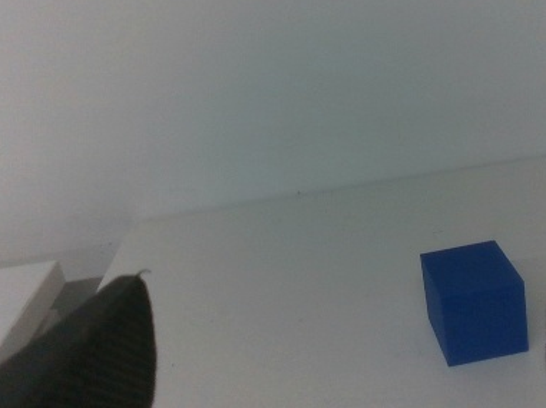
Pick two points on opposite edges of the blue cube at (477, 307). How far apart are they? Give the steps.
Real size ≈ 6.9 cm
Opposite edges: (465, 245), (487, 359)
Size in the image = √((487 − 465)² + (359 − 245)²) = 116 px
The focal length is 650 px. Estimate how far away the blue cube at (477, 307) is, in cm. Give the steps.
Distance = focal length × real size / size in the image = 650 × 6.9 / 116 = 38.7 cm
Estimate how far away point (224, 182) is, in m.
0.649
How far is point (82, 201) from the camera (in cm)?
65.1
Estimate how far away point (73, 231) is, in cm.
66.3
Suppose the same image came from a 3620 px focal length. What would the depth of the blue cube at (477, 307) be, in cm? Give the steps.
Distance = focal length × real size / size in the image = 3620 × 6.9 / 116 = 215.3 cm
